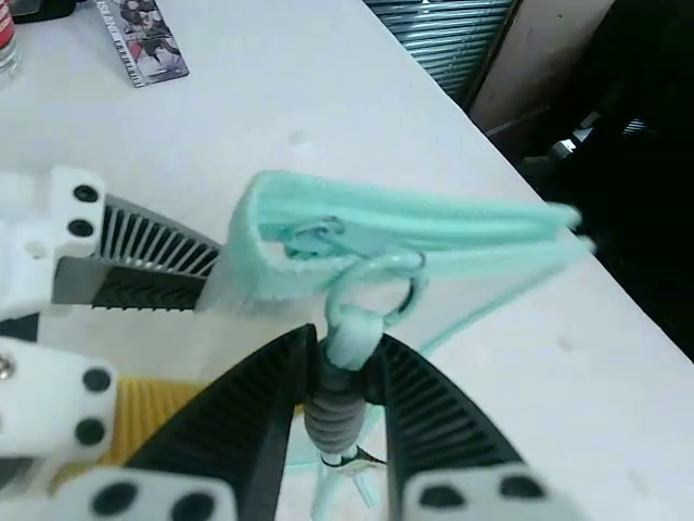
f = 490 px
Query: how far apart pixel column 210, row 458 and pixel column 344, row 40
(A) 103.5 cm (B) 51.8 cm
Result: B
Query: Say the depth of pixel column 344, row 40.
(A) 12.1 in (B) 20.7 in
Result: B
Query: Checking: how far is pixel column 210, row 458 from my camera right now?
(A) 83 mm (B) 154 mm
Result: A
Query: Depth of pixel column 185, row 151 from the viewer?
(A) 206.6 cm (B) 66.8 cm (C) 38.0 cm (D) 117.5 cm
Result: C
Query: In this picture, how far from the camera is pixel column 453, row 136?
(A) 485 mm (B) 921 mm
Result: A
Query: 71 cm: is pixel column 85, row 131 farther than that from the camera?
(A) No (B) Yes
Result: A
